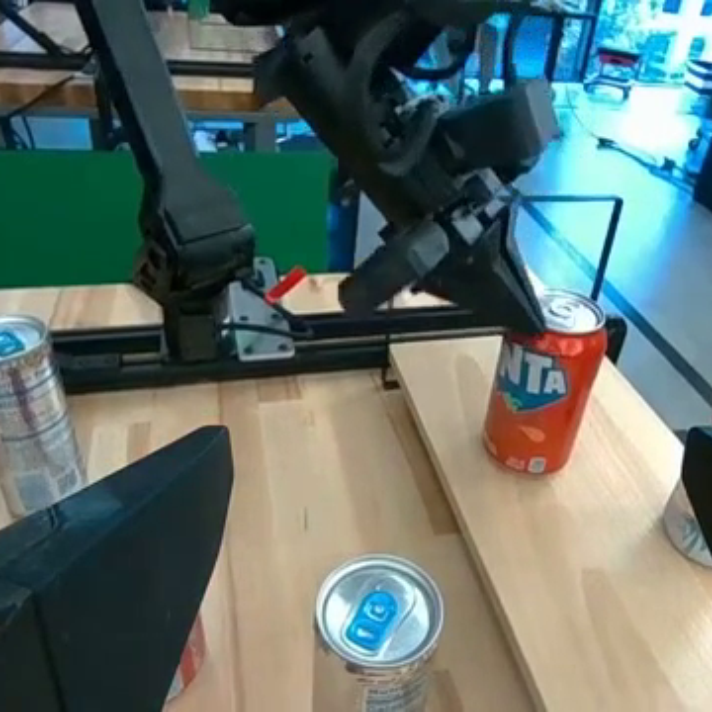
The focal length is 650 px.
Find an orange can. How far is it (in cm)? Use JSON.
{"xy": [550, 362], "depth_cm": 40.1}
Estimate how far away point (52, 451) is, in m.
0.42
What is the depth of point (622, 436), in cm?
50.3
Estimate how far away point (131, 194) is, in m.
1.35
